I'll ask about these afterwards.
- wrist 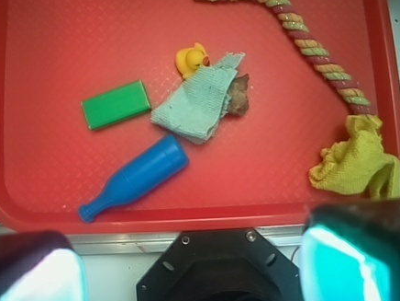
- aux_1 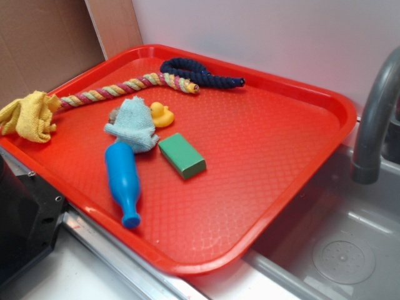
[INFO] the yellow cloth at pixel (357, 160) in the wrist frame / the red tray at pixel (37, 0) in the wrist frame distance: 13.5 in.
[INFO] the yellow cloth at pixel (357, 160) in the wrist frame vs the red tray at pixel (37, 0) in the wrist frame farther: The red tray.
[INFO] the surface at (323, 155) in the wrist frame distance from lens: 11.2 in.
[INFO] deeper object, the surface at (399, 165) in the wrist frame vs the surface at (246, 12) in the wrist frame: The surface at (246, 12) in the wrist frame.
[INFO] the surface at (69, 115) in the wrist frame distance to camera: 11.5 in.
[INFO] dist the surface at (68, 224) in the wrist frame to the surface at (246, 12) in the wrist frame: 10.6 in.
